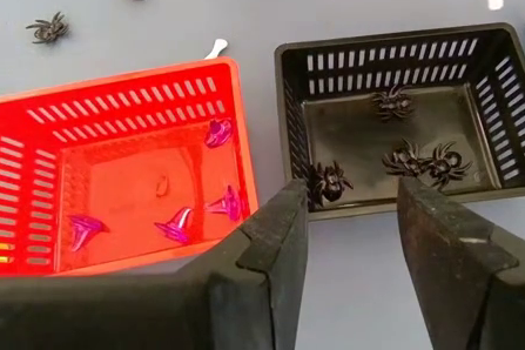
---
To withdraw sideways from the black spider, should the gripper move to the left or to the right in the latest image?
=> Left
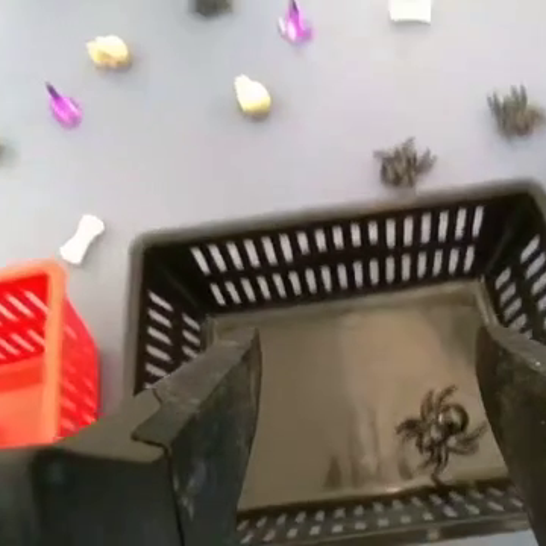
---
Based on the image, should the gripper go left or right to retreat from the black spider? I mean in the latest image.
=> Left
